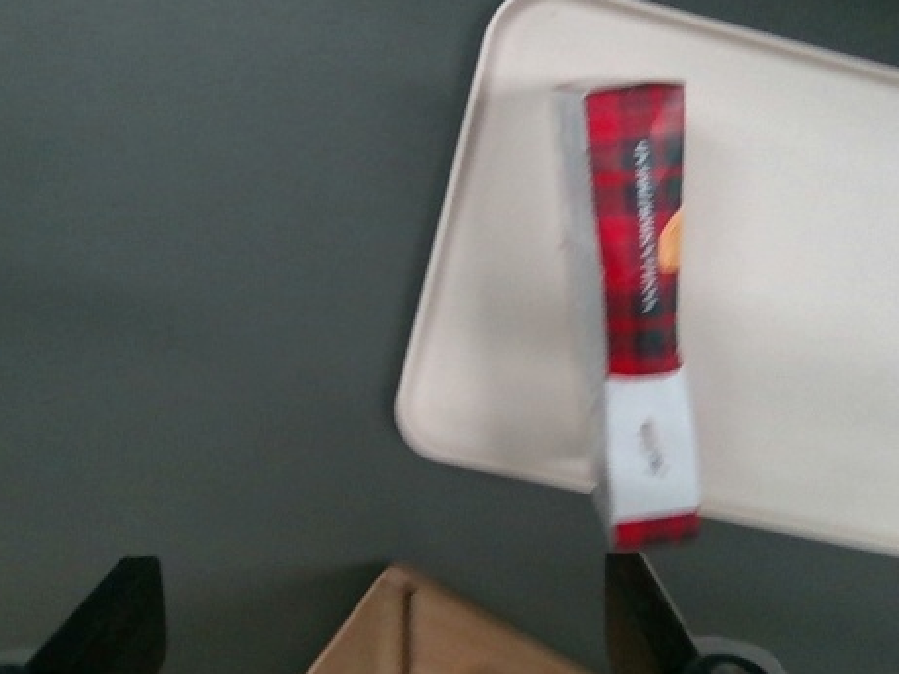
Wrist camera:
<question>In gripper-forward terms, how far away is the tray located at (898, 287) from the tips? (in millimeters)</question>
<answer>267 mm forward.</answer>
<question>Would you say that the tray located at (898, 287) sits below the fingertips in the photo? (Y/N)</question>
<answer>N.</answer>
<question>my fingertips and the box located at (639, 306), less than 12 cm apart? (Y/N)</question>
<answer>N.</answer>
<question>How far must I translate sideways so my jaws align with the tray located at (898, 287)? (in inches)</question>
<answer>10.8 in to the right or so.</answer>
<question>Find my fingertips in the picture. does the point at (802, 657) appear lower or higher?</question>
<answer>In the picture, the point at (802, 657) appears lower than the fingertips.</answer>
